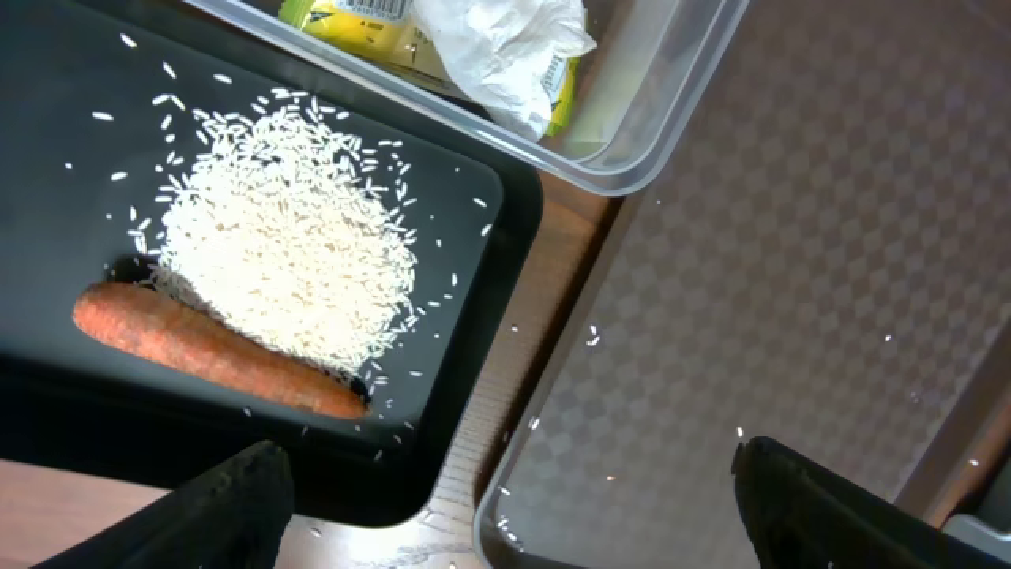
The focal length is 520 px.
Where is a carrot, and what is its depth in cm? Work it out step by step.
Position in the image: (128, 315)
Opposite edges: (212, 381), (230, 330)
Apparent size = √((230 − 212)² + (381 − 330)²) = 54 px
True size ≈ 2.3 cm
Depth = focal length × true size / apparent size = 520 × 2.3 / 54 = 22.1 cm
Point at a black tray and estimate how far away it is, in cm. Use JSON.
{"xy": [135, 424], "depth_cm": 24.0}
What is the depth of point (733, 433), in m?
0.314
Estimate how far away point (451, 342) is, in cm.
26.4
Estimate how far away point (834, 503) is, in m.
0.066
